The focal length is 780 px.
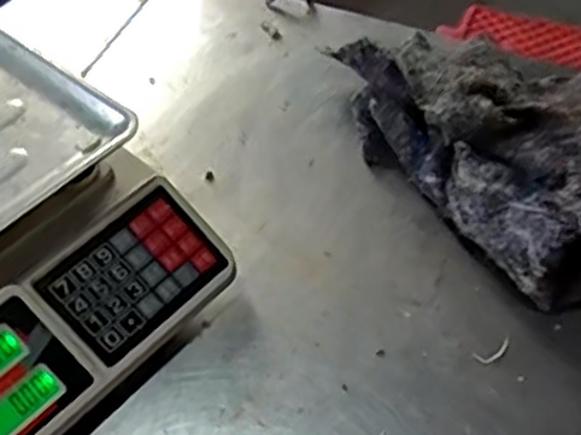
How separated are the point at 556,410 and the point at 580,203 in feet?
0.499

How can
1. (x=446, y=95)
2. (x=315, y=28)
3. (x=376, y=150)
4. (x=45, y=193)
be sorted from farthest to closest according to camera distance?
(x=315, y=28)
(x=376, y=150)
(x=446, y=95)
(x=45, y=193)

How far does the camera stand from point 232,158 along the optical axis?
71.1 centimetres

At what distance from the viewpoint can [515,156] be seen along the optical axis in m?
0.614

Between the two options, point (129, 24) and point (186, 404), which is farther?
point (129, 24)

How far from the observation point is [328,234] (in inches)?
25.68

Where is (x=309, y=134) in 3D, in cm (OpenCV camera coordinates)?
(1.9, -7.6, 73.3)

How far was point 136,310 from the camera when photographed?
1.837 ft

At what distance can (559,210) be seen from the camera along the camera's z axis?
561 millimetres

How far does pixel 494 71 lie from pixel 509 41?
0.544m

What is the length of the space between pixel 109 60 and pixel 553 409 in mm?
547

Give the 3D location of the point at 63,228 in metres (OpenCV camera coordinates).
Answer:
(-0.157, 0.009, 0.562)

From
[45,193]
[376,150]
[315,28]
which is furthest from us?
[315,28]

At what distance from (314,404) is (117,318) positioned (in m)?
0.151

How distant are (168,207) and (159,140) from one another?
5.96 inches

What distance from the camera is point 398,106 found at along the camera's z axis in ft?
2.251

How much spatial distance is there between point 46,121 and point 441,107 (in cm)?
29.3

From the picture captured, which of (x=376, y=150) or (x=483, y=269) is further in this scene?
(x=376, y=150)

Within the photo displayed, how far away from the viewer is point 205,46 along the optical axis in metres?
0.793

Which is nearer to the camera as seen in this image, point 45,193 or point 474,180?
point 45,193

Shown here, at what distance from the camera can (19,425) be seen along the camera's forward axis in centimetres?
51.4

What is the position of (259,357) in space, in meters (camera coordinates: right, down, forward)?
(-0.022, 0.105, 0.580)

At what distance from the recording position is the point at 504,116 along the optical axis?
60.5cm
